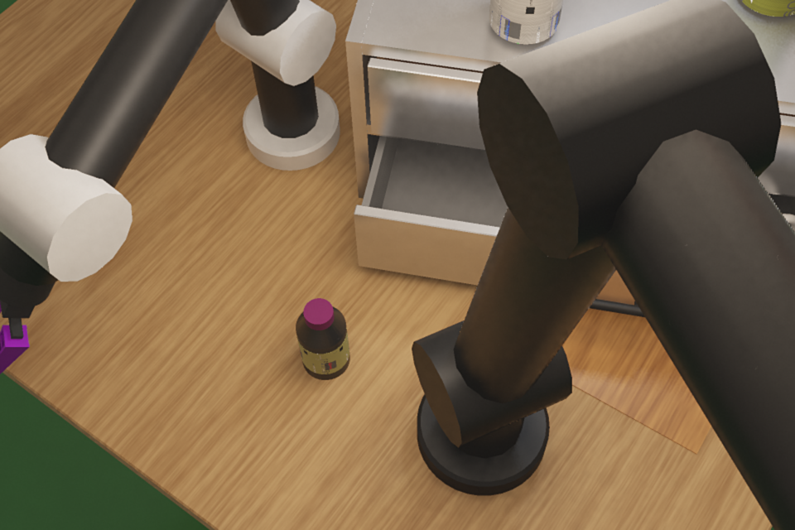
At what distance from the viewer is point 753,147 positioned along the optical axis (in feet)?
1.619

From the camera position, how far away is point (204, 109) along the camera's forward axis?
4.286 feet

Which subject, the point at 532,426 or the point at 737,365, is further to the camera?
the point at 532,426

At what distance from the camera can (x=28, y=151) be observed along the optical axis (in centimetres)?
86.4

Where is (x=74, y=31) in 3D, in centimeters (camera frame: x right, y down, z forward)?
(-43.5, -31.4, 138.1)

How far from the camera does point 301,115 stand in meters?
1.207

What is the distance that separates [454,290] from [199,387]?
0.301 metres

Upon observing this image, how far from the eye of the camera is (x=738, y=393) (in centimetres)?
44.5

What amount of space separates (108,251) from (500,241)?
15.79 inches

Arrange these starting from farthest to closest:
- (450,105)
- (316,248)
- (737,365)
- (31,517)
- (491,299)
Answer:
1. (31,517)
2. (316,248)
3. (450,105)
4. (491,299)
5. (737,365)

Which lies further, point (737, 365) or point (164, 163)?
point (164, 163)

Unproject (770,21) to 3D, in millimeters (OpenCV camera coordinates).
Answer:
(366, -239, 1009)

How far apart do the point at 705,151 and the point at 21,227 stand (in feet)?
1.922

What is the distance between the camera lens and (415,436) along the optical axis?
1.073m

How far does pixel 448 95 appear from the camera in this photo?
1024 mm

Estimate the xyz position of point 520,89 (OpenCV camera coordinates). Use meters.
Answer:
(0.057, -0.082, 0.478)

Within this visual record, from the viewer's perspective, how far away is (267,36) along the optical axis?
107.8 centimetres

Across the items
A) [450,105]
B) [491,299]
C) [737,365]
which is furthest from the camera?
[450,105]

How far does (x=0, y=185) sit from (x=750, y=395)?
644 millimetres

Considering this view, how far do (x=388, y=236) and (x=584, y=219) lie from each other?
2.057ft

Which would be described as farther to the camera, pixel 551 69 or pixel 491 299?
pixel 491 299

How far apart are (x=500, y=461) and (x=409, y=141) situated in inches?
16.70

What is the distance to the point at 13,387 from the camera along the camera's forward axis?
6.971 ft
